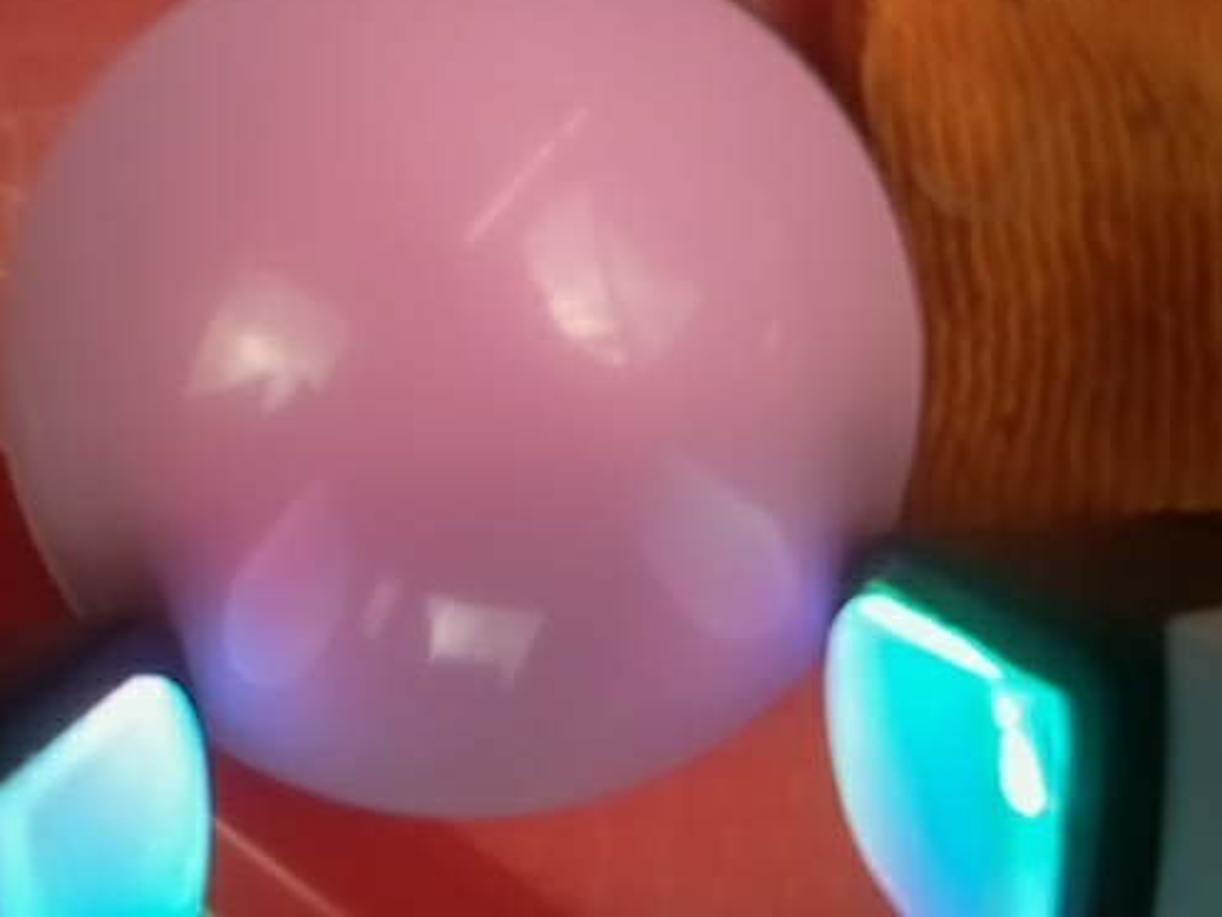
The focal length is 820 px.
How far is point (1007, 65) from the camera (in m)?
0.070
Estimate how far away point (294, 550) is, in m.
0.058
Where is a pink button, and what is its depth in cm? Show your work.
Position in the image: (468, 336)
Opposite edges: (145, 32), (788, 686)
Apparent span = sqrt((788 - 145)**2 + (686 - 32)**2) = 917 px
True span ~ 6.8 cm
Distance = focal length * true span / apparent span = 820 * 6.8 / 917 = 6.1 cm
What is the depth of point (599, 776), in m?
0.064
